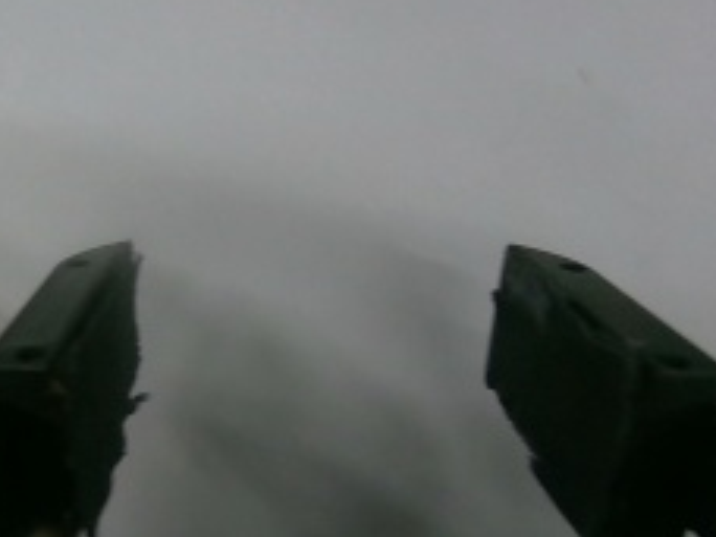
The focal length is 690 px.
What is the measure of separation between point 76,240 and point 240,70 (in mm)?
55

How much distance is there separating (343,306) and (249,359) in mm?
21

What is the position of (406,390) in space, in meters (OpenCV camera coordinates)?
(0.008, 0.022, 0.127)

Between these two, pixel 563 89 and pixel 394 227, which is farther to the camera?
pixel 563 89

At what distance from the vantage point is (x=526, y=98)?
0.16m

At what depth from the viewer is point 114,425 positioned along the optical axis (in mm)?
82

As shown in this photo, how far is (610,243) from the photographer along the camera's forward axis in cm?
15.0

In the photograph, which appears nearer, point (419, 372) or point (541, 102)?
point (419, 372)

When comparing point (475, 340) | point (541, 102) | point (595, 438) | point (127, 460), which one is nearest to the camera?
point (595, 438)

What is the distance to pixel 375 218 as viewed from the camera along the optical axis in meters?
0.14

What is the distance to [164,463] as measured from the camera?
4.46 inches

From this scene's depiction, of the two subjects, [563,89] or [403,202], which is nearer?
[403,202]

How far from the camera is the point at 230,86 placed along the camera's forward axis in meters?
0.15

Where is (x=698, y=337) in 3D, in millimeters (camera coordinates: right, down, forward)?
(64, 13, 143)

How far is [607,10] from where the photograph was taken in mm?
180

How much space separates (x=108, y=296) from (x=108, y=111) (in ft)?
0.24

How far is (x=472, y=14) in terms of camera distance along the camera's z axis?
17.2 centimetres

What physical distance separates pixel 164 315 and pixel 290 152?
0.148 ft

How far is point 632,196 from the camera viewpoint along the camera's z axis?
0.511 feet

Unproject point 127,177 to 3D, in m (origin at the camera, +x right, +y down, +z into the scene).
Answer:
(-0.048, -0.019, 0.136)

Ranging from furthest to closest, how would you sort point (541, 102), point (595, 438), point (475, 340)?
point (541, 102), point (475, 340), point (595, 438)

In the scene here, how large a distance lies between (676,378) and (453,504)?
0.195 ft

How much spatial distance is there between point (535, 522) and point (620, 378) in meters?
0.06
